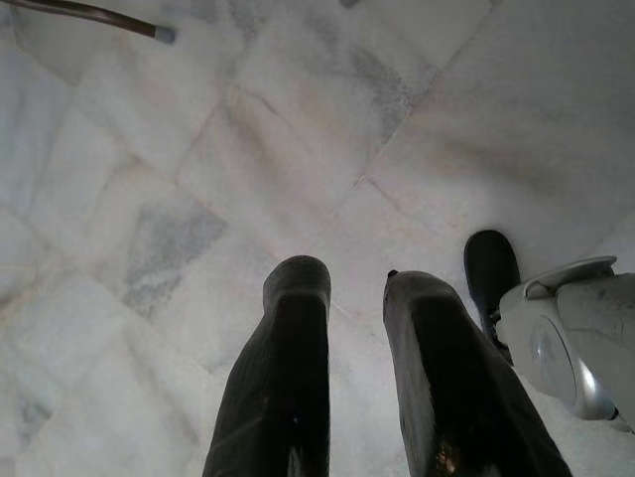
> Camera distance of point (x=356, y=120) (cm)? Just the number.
64.4
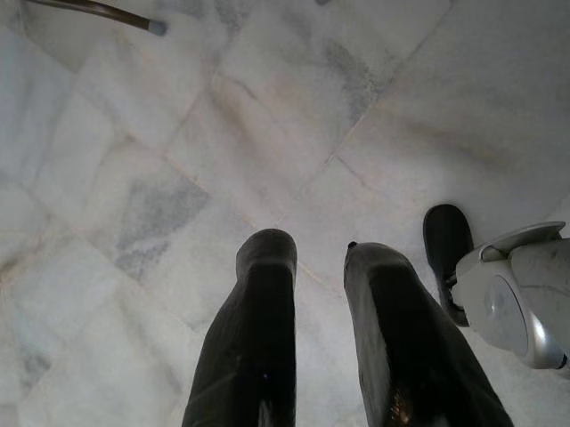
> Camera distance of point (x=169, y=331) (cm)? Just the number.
73.8
